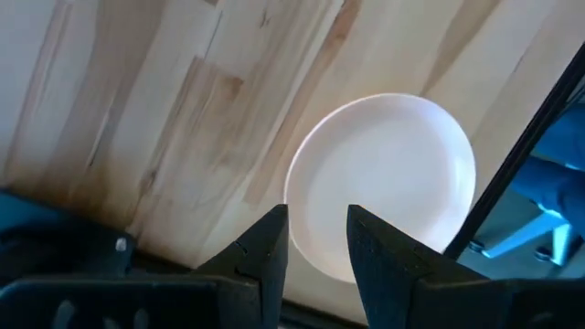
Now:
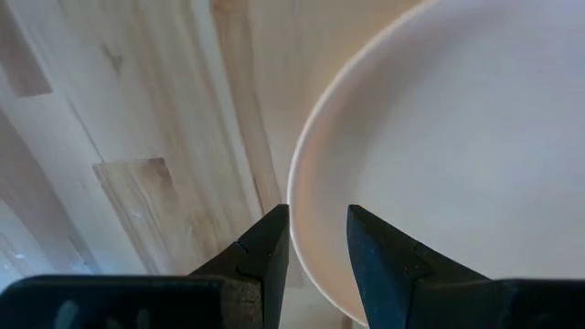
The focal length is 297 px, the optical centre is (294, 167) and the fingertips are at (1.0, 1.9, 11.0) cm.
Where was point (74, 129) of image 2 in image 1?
[206, 30]
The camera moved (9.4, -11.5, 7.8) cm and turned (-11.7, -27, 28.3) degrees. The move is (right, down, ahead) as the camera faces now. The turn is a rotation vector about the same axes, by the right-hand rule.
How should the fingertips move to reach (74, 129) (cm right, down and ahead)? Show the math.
Same point in image 1: (206, 30)
Lens distortion: small
Without the rotation = (206, 30) rotated by (11.7, 27, -28.3) degrees = (271, -8)
Disparity in x = 271 - 74 = 197 px
Pixels from centre = 271 - 294 = -23 px
Depth = (focal length * move right - pixels from centre * move ahead) / disparity = (297 * 9.4 - (-23) * 7.8) / 197 = (2791.8 - (-179.4)) / 197 = 2971.2 / 197 = 15.1 cm
Right of the camera ≈ -11.4 cm
Down from the camera ≈ -1.9 cm
From the fingertips = (right, down, depth) - fingertips = (-11.4, -1.9, 15.1) - (1.0, 1.9, 11.0) = (-12.4, -3.8, 4.1) cm
Between the fingers? no
